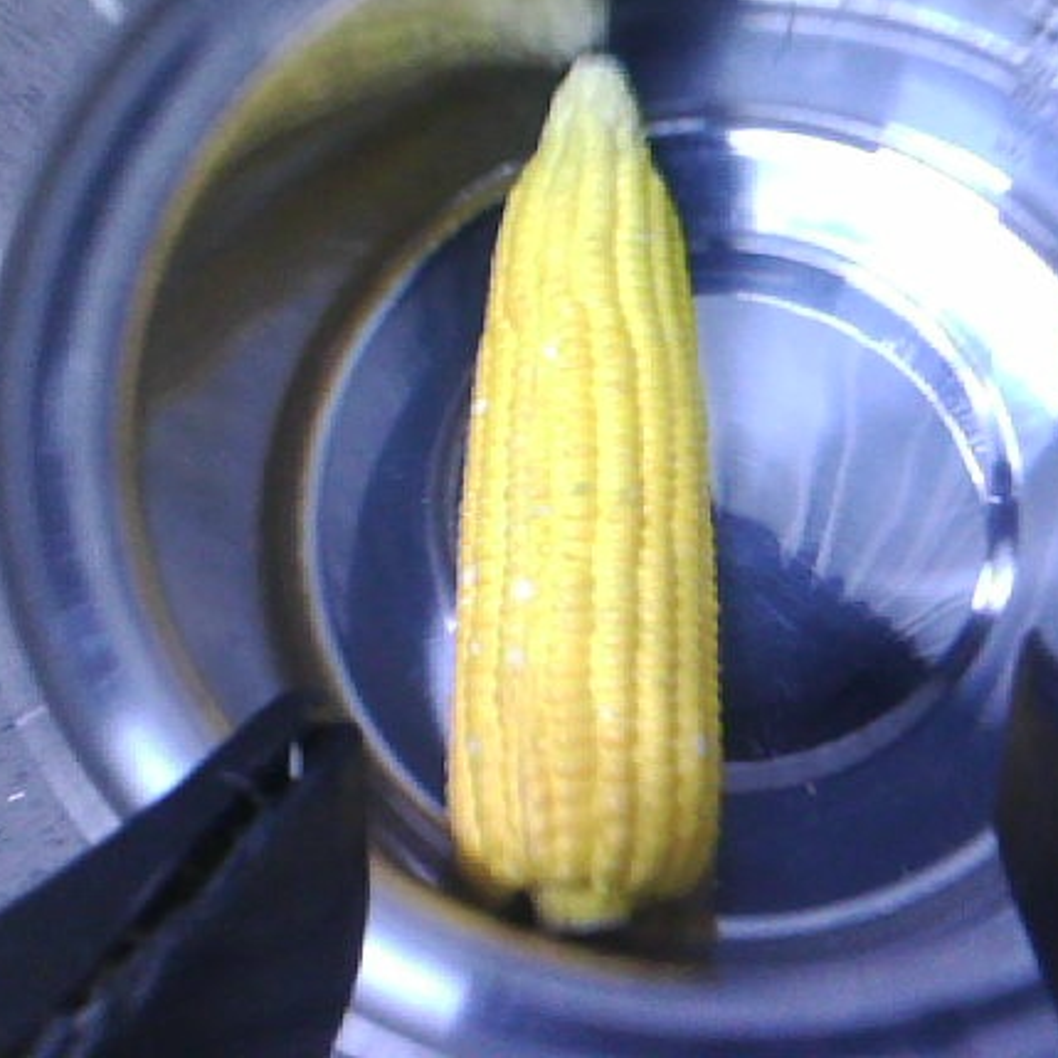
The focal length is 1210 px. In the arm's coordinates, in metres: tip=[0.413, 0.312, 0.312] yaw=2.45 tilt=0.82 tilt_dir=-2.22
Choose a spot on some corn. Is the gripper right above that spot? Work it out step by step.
Corn: at (585, 731)
Spot straight below the gripper: (708, 890)
Offset right in the picture ≈ -0.019 m
Offset up in the picture ≈ 0.023 m
Picture right, in the arm's axes = (cos(yaw), sin(yaw)) = (cos(2.45), sin(2.45)) = (-0.770, 0.638)
Picture up, in the arm's axes = (-sin(yaw), cos(yaw)) = (-0.638, -0.770)
Move = offset right × picture right + offset up × picture up = -0.019 × (-0.770, 0.638) + 0.023 × (-0.638, -0.770) = (0.000, -0.030) m
Target = tip + move = (0.413, 0.312) + (0.000, -0.030) = (0.413, 0.282) m
Distance to move = √(0.000² + (-0.030)²) = 0.030 m
Lined up (within 0.02 m)? 0.030 ≥ 0.02, so no
